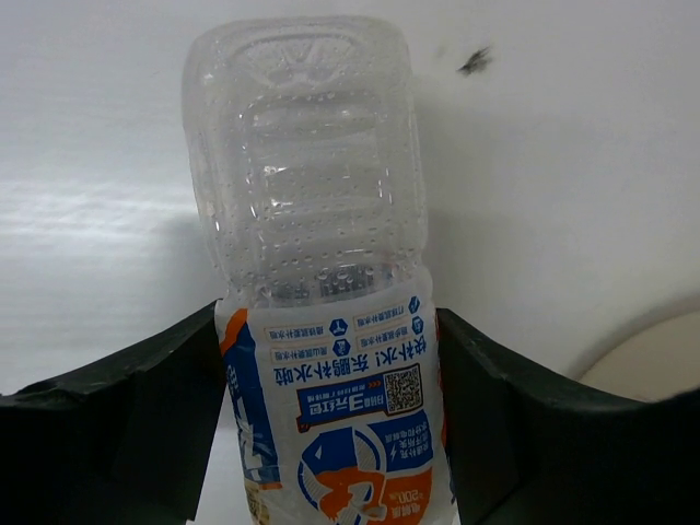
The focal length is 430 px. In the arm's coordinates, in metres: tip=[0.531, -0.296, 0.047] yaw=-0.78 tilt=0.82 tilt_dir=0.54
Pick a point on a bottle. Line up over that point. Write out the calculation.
Bottle: at (298, 104)
Going straight down, the gripper lands at: (332, 314)
Offset right in the image: about -0.013 m
Offset up in the image: about 0.066 m
Image right, in the arm's axes = (cos(yaw), sin(yaw)) = (cos(-0.78), sin(-0.78)) = (0.711, -0.703)
Image up, in the arm's axes = (-sin(yaw), cos(yaw)) = (0.703, 0.711)
Move = offset right * image right + offset up * image up = -0.013 * (0.711, -0.703) + 0.066 * (0.703, 0.711) = (0.037, 0.056) m
Goal = tip + move = (0.531, -0.296) + (0.037, 0.056) = (0.568, -0.240) m
Distance to move = sqrt(0.037^2 + 0.056^2) = 0.067 m
Lined up before moving (within 0.02 m)? 0.067 >= 0.02, so no
